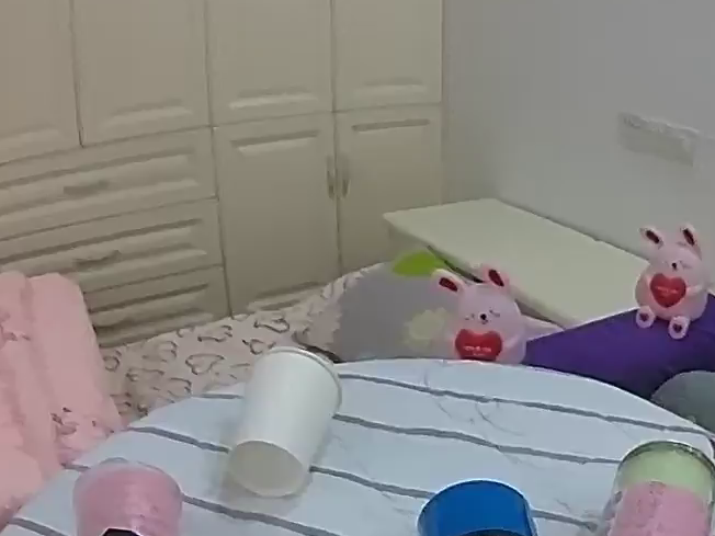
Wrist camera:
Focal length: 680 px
If the arm must stay on the far side of the pink cup near (127, 504) from the white paper cup near (284, 422), which side of the pink cup near (127, 504) should it be on, right or left?

Left

If this photo were flipped top-to-bottom, which side of the white paper cup near (284, 422) would the pink cup near (127, 504) be on: left or right?

Left

If this photo were flipped upside down, would the white paper cup near (284, 422) appear below the pink cup near (127, 504)?

Yes

